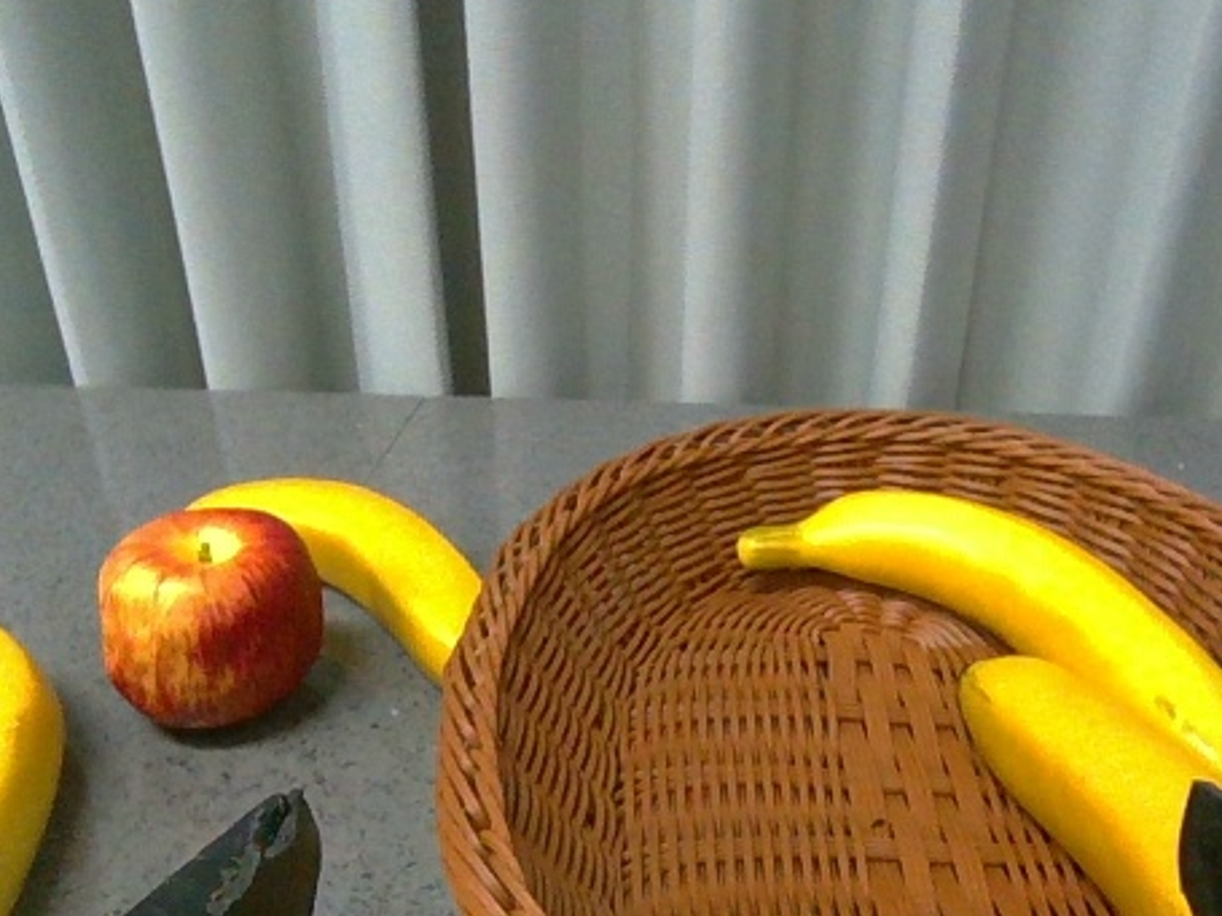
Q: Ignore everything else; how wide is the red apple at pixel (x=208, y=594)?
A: approx. 2.6 inches
